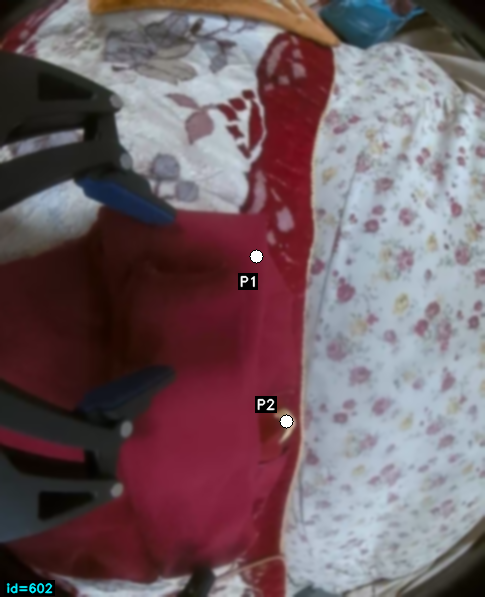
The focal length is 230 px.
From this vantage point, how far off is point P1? 7.0 inches
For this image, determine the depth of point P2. 9.4 inches
